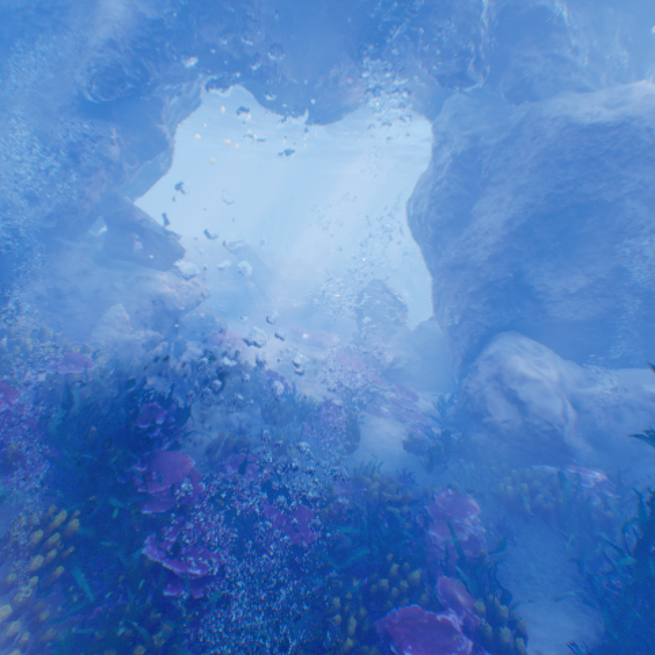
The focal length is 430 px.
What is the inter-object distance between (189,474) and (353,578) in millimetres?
3073

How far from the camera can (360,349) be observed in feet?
60.9

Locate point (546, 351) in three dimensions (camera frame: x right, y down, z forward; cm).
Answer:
(594, 61, 1262)

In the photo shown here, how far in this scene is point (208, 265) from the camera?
27971 millimetres

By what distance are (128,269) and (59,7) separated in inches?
314

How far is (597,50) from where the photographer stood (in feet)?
42.6

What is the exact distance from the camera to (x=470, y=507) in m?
9.02

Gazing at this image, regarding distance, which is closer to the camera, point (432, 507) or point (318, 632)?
point (318, 632)

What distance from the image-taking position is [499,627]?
7.15 m

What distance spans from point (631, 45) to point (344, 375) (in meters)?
13.4

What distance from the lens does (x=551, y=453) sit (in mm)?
11132

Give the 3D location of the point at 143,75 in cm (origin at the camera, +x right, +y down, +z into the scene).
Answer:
(-538, -736, 1187)

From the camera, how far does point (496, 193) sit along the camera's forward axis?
517 inches

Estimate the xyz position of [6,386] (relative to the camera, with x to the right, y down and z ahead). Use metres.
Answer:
(-4.99, 0.91, 6.33)

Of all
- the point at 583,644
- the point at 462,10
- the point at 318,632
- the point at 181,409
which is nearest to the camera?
the point at 318,632

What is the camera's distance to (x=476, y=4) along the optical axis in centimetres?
1128

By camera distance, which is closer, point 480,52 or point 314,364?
point 480,52

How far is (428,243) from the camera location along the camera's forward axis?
15.8 m

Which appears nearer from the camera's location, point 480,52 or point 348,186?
point 480,52

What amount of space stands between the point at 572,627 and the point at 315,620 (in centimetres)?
418

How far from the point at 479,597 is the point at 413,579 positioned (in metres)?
1.10

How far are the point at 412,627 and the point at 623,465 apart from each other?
747cm

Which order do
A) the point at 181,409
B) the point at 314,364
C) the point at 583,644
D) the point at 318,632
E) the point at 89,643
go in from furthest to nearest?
the point at 314,364 > the point at 181,409 > the point at 583,644 > the point at 318,632 > the point at 89,643
